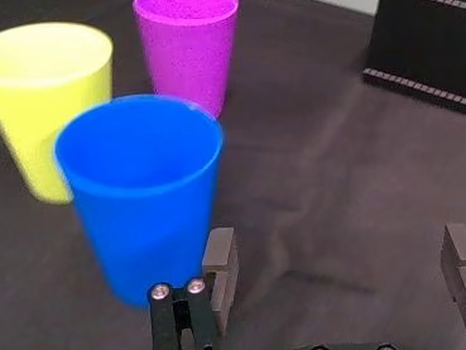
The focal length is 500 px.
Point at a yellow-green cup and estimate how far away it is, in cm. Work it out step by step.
Pixel: (9, 62)
Edges: (1, 133), (110, 77)
Size in the image = √((110 − 1)² + (133 − 77)²) = 123 px
Real size ≈ 5.9 cm
Distance = focal length × real size / size in the image = 500 × 5.9 / 123 = 24.0 cm
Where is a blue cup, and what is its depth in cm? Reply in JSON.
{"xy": [139, 157], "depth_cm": 23.5}
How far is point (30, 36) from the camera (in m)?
0.261
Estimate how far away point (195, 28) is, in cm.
29.1
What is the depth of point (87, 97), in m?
0.238
